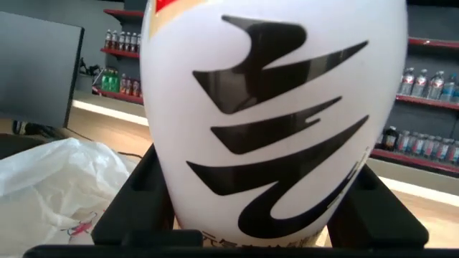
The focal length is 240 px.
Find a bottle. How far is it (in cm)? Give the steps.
Pixel: (421, 79)
Endpoints: (416, 96), (425, 69)
Span in pixels = √((425 − 416)² + (96 − 69)²) = 28 px
True span ≈ 18.2 cm
Depth = focal length × true span / span in pixels = 240 × 18.2 / 28 = 156.0 cm
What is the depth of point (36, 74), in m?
0.646
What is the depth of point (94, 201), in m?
0.448
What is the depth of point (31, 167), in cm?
35.1
